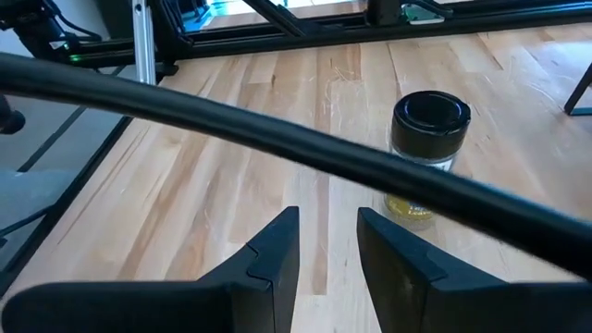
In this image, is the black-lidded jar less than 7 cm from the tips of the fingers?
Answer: No.
